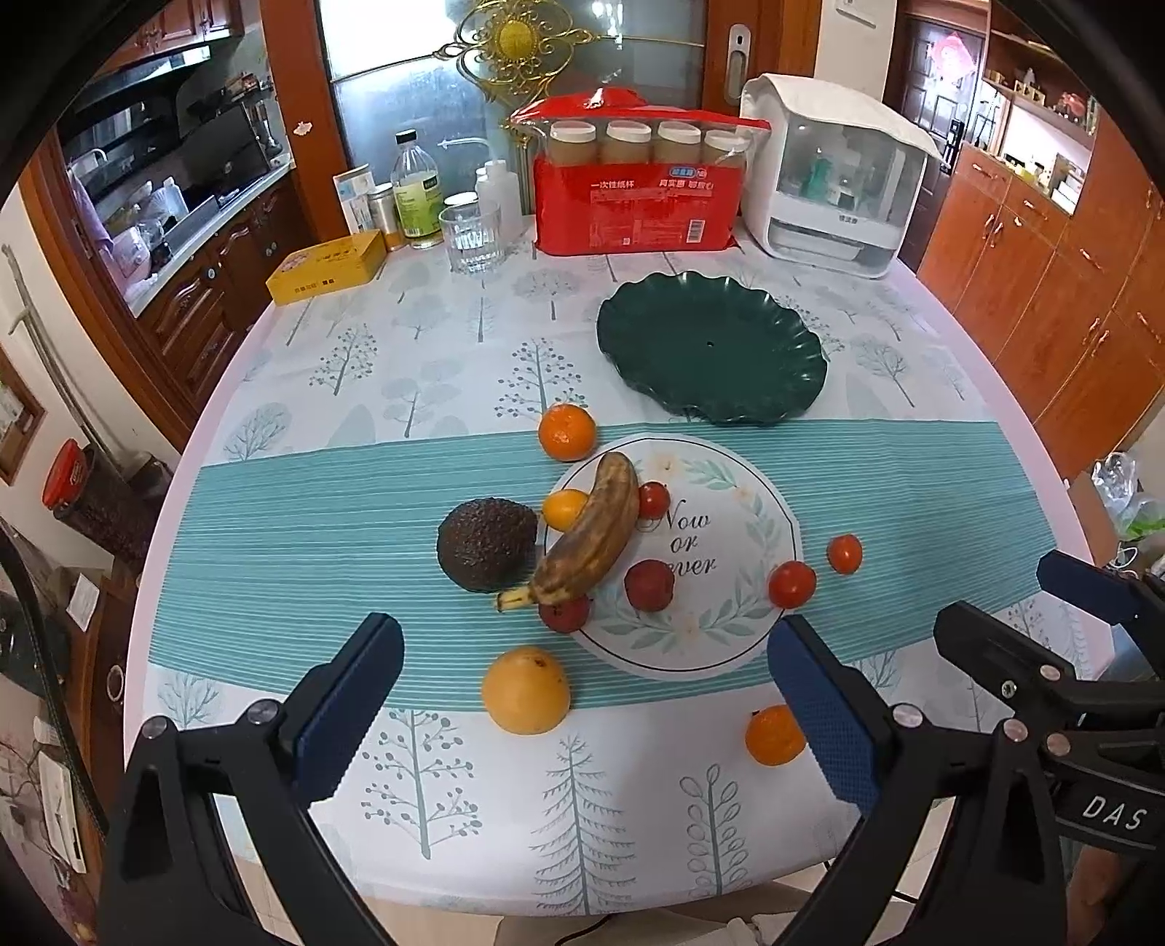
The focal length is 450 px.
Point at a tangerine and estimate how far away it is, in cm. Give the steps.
Location: (568, 435)
Edges: (538, 432), (596, 432)
Size in pixels = 596 - 538 = 58 px
Real size ~ 4.6 cm
Depth = focal length * real size / size in pixels = 450 * 4.6 / 58 = 35.7 cm
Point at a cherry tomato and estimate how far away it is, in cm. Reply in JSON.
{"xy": [791, 583], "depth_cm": 28.0}
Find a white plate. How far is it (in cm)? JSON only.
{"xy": [726, 530], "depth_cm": 33.1}
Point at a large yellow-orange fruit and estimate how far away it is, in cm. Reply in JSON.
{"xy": [523, 685], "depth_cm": 22.9}
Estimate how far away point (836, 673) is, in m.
0.078
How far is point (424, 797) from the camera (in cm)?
22.8
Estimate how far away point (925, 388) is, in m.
0.425
